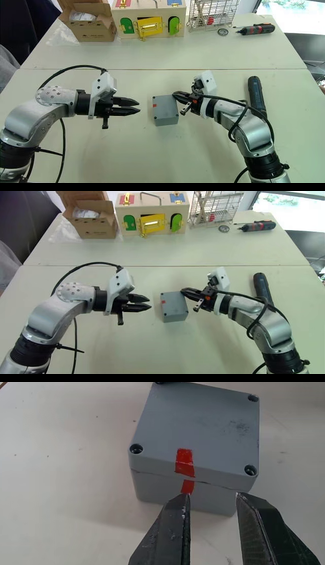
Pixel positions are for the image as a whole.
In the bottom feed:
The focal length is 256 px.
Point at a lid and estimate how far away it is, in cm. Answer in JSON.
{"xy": [199, 427], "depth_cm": 15.8}
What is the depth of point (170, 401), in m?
0.167
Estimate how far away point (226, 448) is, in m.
0.152
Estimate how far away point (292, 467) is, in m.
0.217
